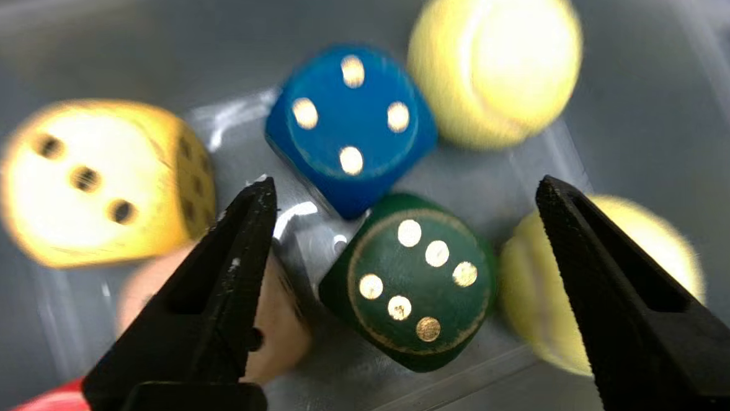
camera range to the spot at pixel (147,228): 0.141m
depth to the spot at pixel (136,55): 0.143m
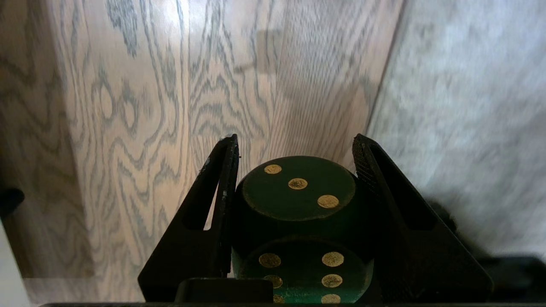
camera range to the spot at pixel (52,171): 0.457m
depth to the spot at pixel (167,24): 0.368m
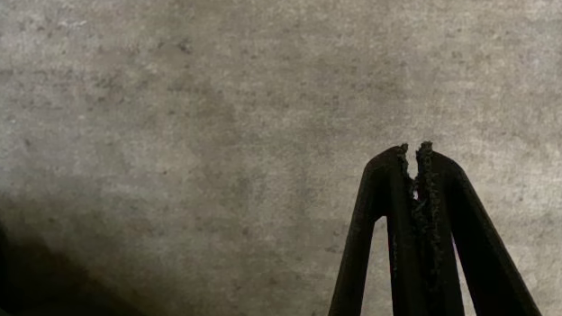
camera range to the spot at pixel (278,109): 0.451m
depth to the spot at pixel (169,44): 0.447m
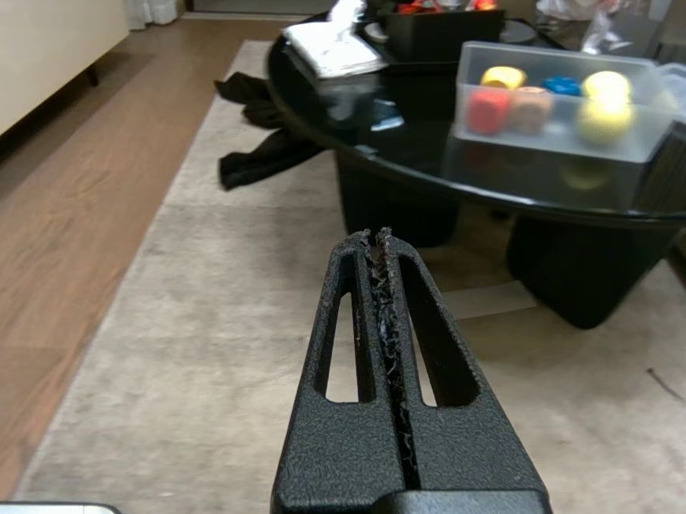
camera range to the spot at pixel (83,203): 1.294m
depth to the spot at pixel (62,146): 1.514m
